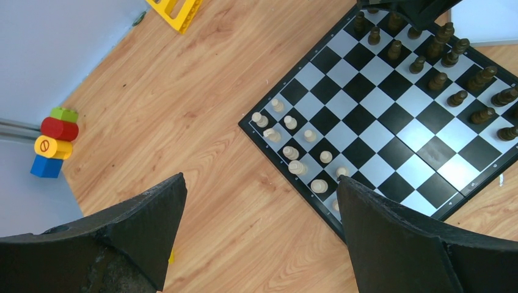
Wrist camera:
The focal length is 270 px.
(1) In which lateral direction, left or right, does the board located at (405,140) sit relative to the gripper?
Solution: That's right.
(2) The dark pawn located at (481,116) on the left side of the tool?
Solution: no
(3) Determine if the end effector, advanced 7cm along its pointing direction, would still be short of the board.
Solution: yes
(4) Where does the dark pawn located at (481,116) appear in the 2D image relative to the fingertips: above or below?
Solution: The dark pawn located at (481,116) appears above the fingertips in the 2D image.
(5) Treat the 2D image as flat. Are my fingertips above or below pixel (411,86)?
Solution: The fingertips appear below pixel (411,86) in the 2D image.
